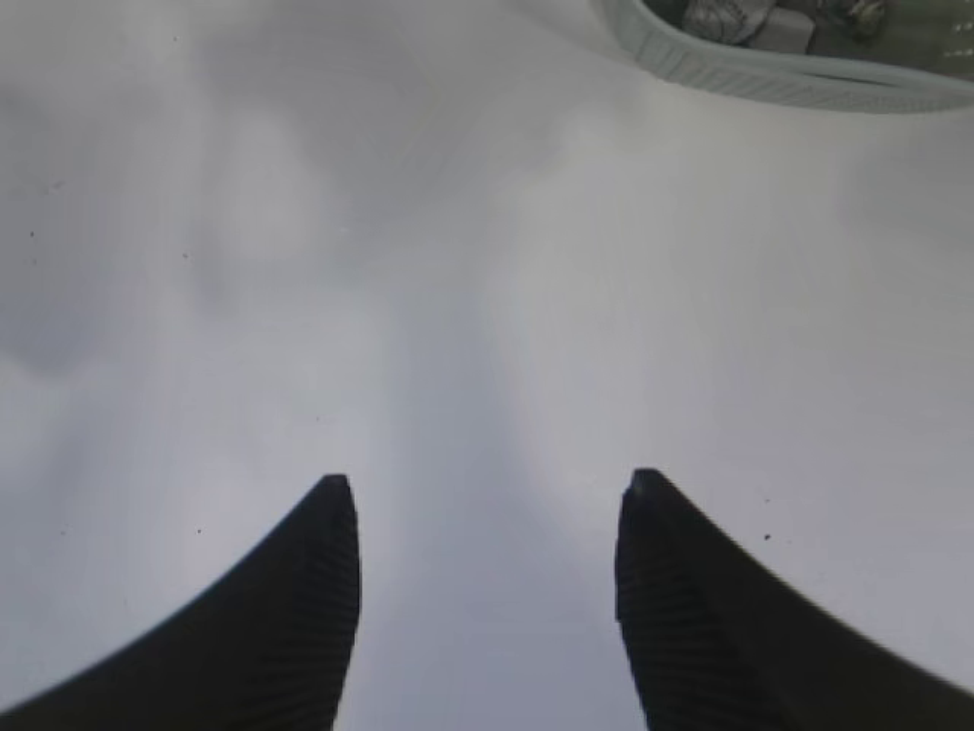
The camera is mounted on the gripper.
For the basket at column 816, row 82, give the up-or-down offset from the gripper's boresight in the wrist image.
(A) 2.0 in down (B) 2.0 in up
(B) 2.0 in up
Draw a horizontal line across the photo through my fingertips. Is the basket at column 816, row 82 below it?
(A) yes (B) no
(B) no
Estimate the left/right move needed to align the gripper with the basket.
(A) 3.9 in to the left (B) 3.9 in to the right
(B) 3.9 in to the right
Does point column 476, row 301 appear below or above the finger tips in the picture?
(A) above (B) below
(A) above
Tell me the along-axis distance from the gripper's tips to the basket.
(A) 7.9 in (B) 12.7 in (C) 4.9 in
(C) 4.9 in
